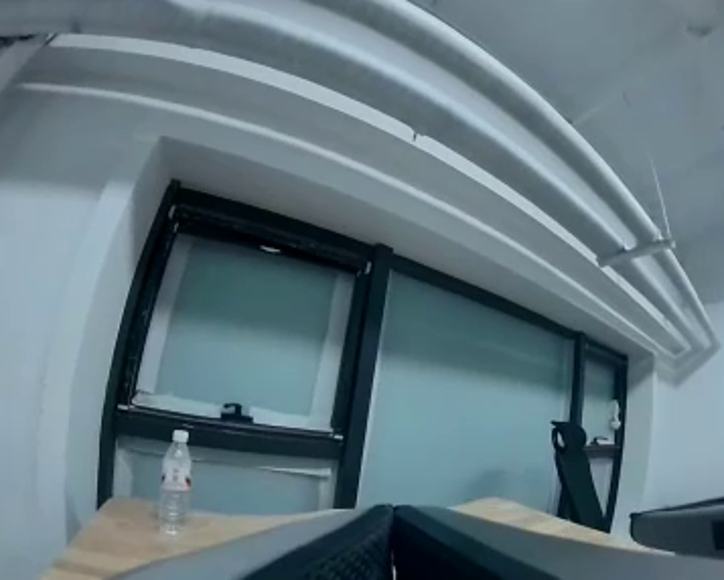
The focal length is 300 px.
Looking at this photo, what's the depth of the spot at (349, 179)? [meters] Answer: 1.150 m
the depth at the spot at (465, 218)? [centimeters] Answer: 135.0 cm
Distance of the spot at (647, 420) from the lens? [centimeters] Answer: 183.2 cm
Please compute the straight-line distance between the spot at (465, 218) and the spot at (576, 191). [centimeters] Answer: 49.9 cm
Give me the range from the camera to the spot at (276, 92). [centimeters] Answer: 100.5 cm
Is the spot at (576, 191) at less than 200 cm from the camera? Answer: Yes
